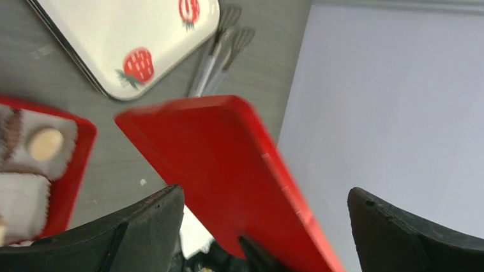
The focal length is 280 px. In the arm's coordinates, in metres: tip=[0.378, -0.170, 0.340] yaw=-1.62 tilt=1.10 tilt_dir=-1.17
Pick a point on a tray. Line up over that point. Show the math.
Tray: pixel (127, 38)
Where the gripper would land: (27, 111)
Offset right in the picture ≈ 0.155 m
Offset up in the picture ≈ 0.054 m
Picture right, in the arm's axes = (cos(yaw), sin(yaw)) = (cos(-1.62), sin(-1.62)) = (-0.049, -0.999)
Picture up, in the arm's axes = (-sin(yaw), cos(yaw)) = (0.999, -0.049)
Move = offset right × picture right + offset up × picture up = 0.155 × (-0.049, -0.999) + 0.054 × (0.999, -0.049) = (0.046, -0.157) m
Goal = tip + move = (0.378, -0.170) + (0.046, -0.157) = (0.424, -0.327) m
Distance to move = √(0.046² + (-0.157)²) = 0.164 m
Lined up before moving (within 0.02 m)? 0.164 ≥ 0.02, so no
